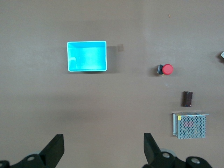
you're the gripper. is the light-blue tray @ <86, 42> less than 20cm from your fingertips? No.
